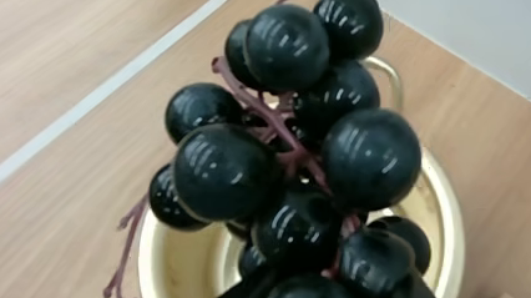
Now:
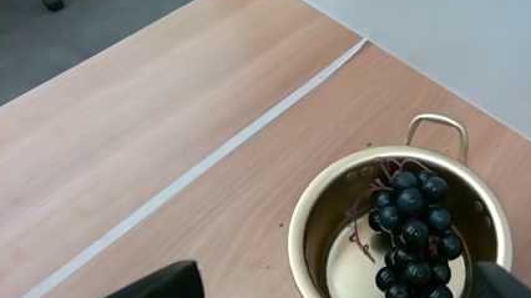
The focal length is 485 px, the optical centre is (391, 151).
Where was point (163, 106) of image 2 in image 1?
out of view
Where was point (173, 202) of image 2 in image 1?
[8, 185]
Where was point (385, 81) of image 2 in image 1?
[304, 4]
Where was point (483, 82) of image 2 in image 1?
[430, 2]
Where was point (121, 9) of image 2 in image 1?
out of view
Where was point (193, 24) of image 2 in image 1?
out of view
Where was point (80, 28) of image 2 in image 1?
out of view
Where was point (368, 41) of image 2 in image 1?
out of view
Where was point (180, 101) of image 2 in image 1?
[19, 41]
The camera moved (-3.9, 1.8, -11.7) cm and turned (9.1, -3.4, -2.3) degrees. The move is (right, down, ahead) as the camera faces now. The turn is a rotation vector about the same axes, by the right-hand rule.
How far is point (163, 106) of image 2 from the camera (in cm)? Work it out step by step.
Match in image 1: out of view, so can't triangulate
Estimated depth ≈ 51.7 cm
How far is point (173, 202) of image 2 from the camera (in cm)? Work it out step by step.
Match in image 1: (8, 185)
Lens distortion: too large to triangulate
Estimated depth ≈ 44.8 cm
